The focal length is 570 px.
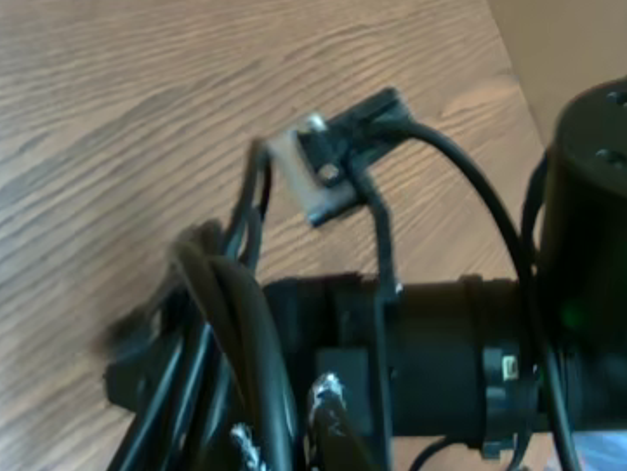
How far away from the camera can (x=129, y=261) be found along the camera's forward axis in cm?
34.3

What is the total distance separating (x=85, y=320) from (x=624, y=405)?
26.5 cm

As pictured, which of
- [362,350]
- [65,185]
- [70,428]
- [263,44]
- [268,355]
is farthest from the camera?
[263,44]

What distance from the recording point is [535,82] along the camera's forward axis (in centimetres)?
82.9

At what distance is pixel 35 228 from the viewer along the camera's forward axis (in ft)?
1.003

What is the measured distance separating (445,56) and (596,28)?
238mm

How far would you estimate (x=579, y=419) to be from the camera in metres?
0.191

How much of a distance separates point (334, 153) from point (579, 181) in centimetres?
8.8

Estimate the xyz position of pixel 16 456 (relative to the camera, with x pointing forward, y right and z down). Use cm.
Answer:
(28.0, -15.0, 11.1)

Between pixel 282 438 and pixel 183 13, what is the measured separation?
388 mm

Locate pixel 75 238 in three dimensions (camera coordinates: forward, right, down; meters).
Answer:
(0.321, -0.137, 0.002)

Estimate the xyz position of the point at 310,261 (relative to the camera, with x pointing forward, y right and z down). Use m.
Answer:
(0.455, -0.003, 0.021)

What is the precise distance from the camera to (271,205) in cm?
43.6

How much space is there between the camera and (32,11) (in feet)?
1.066

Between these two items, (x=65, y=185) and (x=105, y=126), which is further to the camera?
(x=105, y=126)

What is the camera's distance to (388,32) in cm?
60.3

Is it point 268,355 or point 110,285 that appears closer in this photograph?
point 268,355

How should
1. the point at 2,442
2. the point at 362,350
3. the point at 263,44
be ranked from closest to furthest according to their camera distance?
the point at 362,350, the point at 2,442, the point at 263,44

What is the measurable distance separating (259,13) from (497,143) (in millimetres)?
405

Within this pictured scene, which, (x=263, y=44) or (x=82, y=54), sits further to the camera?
(x=263, y=44)

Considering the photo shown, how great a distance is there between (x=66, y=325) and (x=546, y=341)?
0.246 meters

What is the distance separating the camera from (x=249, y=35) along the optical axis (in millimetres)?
452

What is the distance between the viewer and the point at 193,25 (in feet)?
1.350
